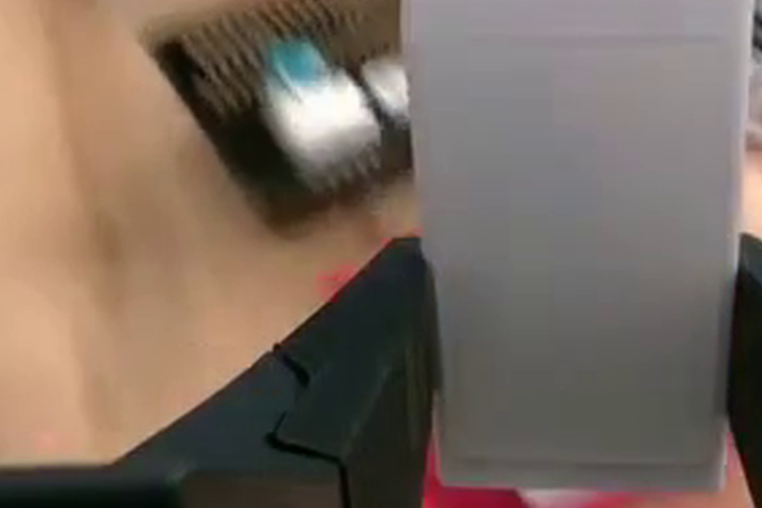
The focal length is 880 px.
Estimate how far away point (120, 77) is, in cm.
45.8
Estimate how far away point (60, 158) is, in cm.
41.5
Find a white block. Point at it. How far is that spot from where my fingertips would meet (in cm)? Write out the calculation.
Where the fingertips would meet: pixel (592, 282), depth: about 10.9 cm
White block: pixel (579, 55), depth: about 9.0 cm
Forward = object depth - fingertip depth = 9.0 - 10.9 = -1.9 cm
Right of the fingertips: about -0.3 cm
Down from the fingertips: about -2.6 cm
Total distance = sqrt(forward^2 + right^2 + down^2) = sqrt((-1.9)^2 + (-0.3)^2 + (-2.6)^2) = 3.2 cm
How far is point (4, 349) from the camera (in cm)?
34.3
